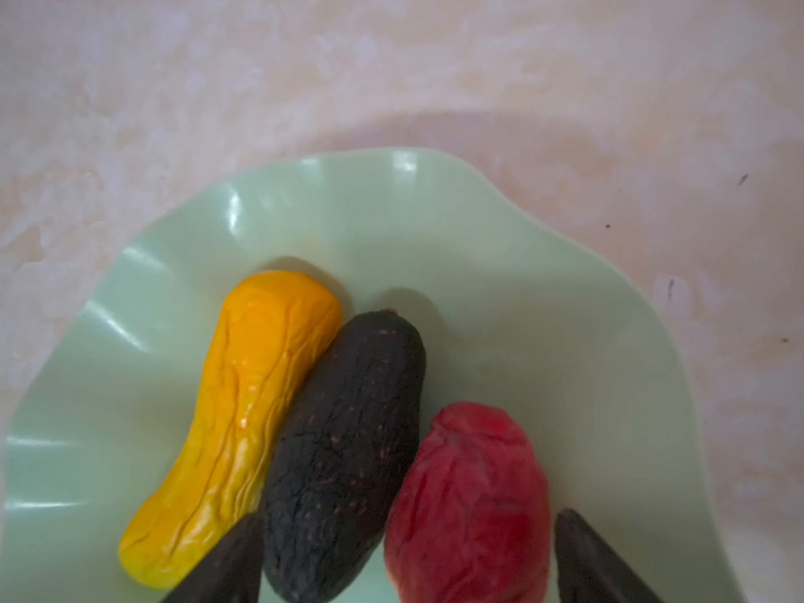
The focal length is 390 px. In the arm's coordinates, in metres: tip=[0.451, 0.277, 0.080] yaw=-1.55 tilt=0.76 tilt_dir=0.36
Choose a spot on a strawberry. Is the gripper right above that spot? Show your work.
Strawberry: pixel (467, 523)
Spot straight below the gripper: (420, 514)
Error right in the picture ≈ 0.013 m
Error up in the picture ≈ 0.000 m
Picture right, in the arm's axes = (cos(yaw), sin(yaw)) = (cos(-1.55), sin(-1.55)) = (0.021, -1.000)
Picture up, in the arm's axes = (-sin(yaw), cos(yaw)) = (1.000, 0.021)
Move = error right × picture right + error up × picture up = 0.013 × (0.021, -1.000) + 0.000 × (1.000, 0.021) = (0.000, -0.013) m
Goal = tip + move = (0.451, 0.277) + (0.000, -0.013) = (0.451, 0.264) m
Length of the move = √(0.000² + (-0.013)²) = 0.013 m
Lined up (within 0.02 m)? 0.013 < 0.02, so yes
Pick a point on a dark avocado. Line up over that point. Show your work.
Dark avocado: pixel (346, 464)
Spot straight below the gripper: (420, 514)
Error right in the picture ≈ -0.024 m
Error up in the picture ≈ 0.012 m
Picture right, in the arm's axes = (cos(yaw), sin(yaw)) = (cos(-1.55), sin(-1.55)) = (0.021, -1.000)
Picture up, in the arm's axes = (-sin(yaw), cos(yaw)) = (1.000, 0.021)
Move = error right × picture right + error up × picture up = -0.024 × (0.021, -1.000) + 0.012 × (1.000, 0.021) = (0.011, 0.024) m
Goal = tip + move = (0.451, 0.277) + (0.011, 0.024) = (0.462, 0.301) m
Length of the move = √(0.011² + 0.024²) = 0.026 m
Already lined up (within 0.02 m)? 0.026 ≥ 0.02, so no
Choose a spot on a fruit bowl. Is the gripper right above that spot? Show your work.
Fruit bowl: pixel (544, 278)
Spot straight below the gripper: (420, 514)
Error right in the picture ≈ 0.038 m
Error up in the picture ≈ 0.060 m
Picture right, in the arm's axes = (cos(yaw), sin(yaw)) = (cos(-1.55), sin(-1.55)) = (0.021, -1.000)
Picture up, in the arm's axes = (-sin(yaw), cos(yaw)) = (1.000, 0.021)
Move = error right × picture right + error up × picture up = 0.038 × (0.021, -1.000) + 0.060 × (1.000, 0.021) = (0.061, -0.037) m
Goal = tip + move = (0.451, 0.277) + (0.061, -0.037) = (0.512, 0.240) m
Length of the move = √(0.061² + (-0.037)²) = 0.071 m
Lined up (within 0.02 m)? 0.071 ≥ 0.02, so no
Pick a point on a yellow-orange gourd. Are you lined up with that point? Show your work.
Yellow-orange gourd: pixel (240, 428)
Spot straight below the gripper: (420, 514)
Error right in the picture ≈ -0.065 m
Error up in the picture ≈ 0.022 m
Picture right, in the arm's axes = (cos(yaw), sin(yaw)) = (cos(-1.55), sin(-1.55)) = (0.021, -1.000)
Picture up, in the arm's axes = (-sin(yaw), cos(yaw)) = (1.000, 0.021)
Move = error right × picture right + error up × picture up = -0.065 × (0.021, -1.000) + 0.022 × (1.000, 0.021) = (0.021, 0.065) m
Goal = tip + move = (0.451, 0.277) + (0.021, 0.065) = (0.472, 0.342) m
Length of the move = √(0.021² + 0.065²) = 0.068 m
Lined up (within 0.02 m)? 0.068 ≥ 0.02, so no
